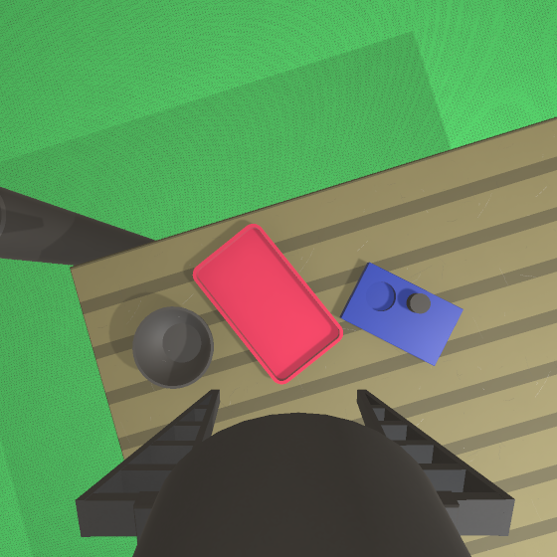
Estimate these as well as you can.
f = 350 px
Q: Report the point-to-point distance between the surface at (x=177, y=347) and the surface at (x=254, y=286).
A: approx. 5 inches
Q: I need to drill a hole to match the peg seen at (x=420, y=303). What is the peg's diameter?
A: approx. 1 inch
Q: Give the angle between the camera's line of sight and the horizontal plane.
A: approx. 88°
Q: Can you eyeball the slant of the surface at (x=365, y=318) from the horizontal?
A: approx. 0°
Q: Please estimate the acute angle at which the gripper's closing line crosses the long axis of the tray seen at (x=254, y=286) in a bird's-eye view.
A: approx. 51°
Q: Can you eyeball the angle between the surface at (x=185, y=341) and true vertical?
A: approx. 90°
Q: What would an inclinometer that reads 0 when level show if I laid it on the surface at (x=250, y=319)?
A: approx. 0°
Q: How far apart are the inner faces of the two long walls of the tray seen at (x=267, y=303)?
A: approx. 4 inches
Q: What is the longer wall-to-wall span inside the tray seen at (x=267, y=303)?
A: approx. 6 inches
